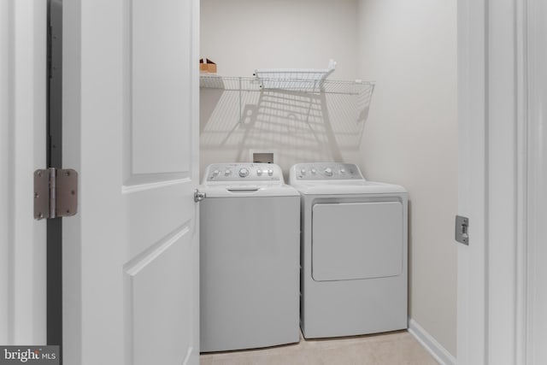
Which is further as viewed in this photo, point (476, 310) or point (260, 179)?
point (260, 179)

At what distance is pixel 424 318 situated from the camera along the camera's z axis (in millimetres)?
1555

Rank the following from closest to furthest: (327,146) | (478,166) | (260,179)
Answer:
(478,166), (260,179), (327,146)

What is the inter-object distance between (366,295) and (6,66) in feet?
5.89

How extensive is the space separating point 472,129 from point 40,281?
850mm

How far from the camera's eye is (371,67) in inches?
85.0

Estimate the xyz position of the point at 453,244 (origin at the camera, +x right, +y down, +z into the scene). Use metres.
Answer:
(0.93, 0.32, 1.34)

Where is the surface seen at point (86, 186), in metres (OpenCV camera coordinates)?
(-0.35, 0.01, 0.48)

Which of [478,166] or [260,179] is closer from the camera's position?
[478,166]

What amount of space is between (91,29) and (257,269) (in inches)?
52.0

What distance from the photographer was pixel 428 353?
4.91 feet

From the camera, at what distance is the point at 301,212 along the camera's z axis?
1642 millimetres

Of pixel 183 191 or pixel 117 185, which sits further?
pixel 183 191

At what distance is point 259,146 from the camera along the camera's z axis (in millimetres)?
2289

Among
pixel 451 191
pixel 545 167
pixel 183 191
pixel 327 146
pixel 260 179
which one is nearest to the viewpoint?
pixel 545 167

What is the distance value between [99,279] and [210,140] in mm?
1825

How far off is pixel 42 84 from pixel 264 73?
1.74 m

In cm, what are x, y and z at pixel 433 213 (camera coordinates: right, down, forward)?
(91, 17, 147)

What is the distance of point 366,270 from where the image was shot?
1604mm

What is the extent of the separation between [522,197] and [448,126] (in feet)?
3.52

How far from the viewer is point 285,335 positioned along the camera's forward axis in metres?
1.55

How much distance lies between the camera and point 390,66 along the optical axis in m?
1.89

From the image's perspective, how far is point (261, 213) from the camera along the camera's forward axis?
1515 millimetres
